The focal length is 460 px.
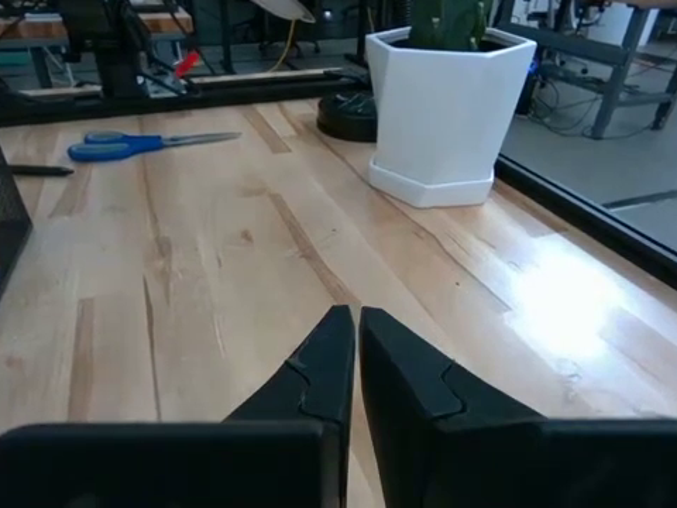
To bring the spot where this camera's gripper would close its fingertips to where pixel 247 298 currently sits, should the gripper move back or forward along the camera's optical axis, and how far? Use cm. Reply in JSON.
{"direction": "forward", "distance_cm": 20.3}

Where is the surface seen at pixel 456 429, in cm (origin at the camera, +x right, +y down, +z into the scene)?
(1.4, 2.1, 5.4)

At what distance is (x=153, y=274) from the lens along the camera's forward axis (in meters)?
0.330

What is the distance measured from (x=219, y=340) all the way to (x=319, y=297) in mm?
75

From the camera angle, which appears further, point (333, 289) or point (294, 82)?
point (294, 82)

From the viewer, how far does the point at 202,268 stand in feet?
1.112

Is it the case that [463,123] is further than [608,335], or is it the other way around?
[463,123]

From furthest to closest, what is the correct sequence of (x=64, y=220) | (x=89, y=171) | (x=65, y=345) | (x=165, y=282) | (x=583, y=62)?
1. (x=583, y=62)
2. (x=89, y=171)
3. (x=64, y=220)
4. (x=165, y=282)
5. (x=65, y=345)

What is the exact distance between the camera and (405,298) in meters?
0.318

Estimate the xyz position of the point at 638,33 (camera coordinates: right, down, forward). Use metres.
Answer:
(1.650, -1.216, 2.558)

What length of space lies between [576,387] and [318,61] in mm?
4062

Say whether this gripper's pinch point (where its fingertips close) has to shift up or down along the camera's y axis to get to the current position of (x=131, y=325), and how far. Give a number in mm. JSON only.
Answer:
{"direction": "down", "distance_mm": 27}

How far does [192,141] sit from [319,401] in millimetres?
539

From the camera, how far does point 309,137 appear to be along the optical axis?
57.3 centimetres

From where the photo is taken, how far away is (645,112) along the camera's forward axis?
10.230 ft

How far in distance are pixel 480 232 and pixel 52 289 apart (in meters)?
0.334

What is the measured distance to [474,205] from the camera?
0.436 m

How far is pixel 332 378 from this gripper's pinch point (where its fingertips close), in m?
0.041

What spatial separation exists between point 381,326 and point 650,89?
3.915 meters

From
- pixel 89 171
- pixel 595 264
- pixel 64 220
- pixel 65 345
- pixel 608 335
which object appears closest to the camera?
pixel 65 345

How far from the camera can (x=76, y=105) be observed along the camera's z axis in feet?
2.001

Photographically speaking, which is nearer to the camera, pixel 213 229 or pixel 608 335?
pixel 608 335

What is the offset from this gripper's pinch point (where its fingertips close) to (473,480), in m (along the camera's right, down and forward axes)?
(0.008, 0.005, -0.062)

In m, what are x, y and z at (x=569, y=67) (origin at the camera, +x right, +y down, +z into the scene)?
(1.621, -1.315, 3.258)

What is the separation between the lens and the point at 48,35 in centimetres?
133.8

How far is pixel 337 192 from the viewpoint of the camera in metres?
0.448

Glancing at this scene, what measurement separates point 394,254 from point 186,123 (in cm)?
39.2
